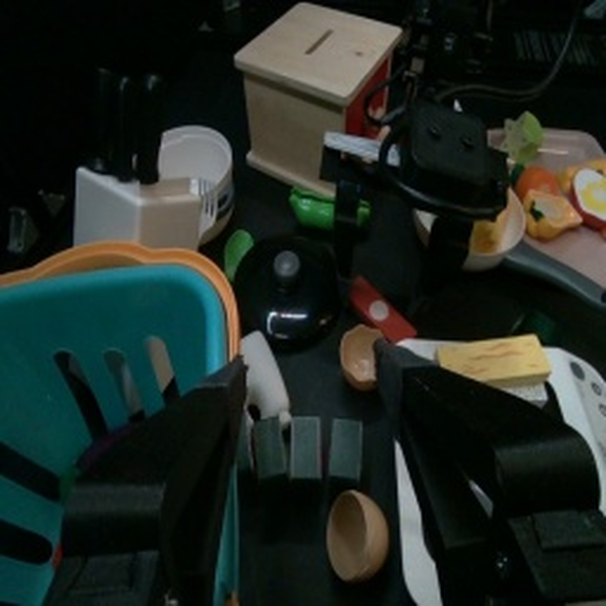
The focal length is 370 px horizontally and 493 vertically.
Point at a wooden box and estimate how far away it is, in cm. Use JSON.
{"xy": [311, 74], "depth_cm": 40.7}
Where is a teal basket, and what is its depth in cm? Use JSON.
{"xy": [105, 323], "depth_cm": 23.9}
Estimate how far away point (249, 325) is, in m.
0.36
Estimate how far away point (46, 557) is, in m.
0.25
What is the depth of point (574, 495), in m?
0.07
